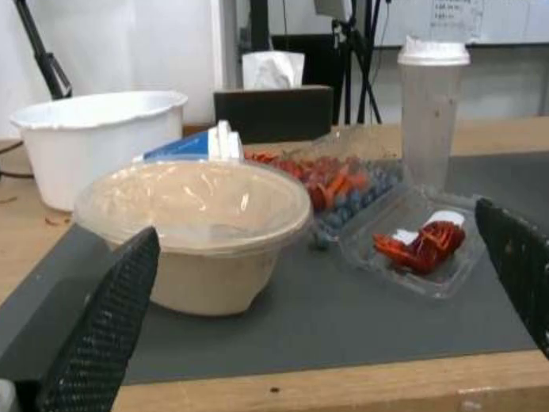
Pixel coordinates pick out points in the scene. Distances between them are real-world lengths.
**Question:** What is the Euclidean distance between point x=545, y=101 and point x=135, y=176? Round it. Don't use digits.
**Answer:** three hundred fifty-eight centimetres

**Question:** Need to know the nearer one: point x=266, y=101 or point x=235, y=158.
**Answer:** point x=235, y=158

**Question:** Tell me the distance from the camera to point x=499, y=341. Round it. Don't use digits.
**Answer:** twenty-eight centimetres

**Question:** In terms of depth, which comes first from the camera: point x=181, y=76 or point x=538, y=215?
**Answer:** point x=538, y=215

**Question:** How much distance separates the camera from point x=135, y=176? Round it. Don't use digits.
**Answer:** thirty-nine centimetres

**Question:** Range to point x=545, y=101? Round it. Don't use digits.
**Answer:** three hundred three centimetres

